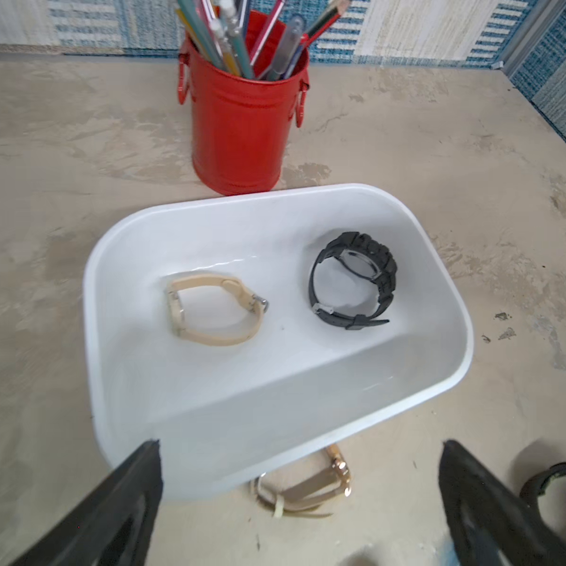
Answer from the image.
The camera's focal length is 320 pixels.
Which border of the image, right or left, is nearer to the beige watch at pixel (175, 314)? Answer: left
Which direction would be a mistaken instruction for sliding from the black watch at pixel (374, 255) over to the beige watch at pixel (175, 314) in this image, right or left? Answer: right
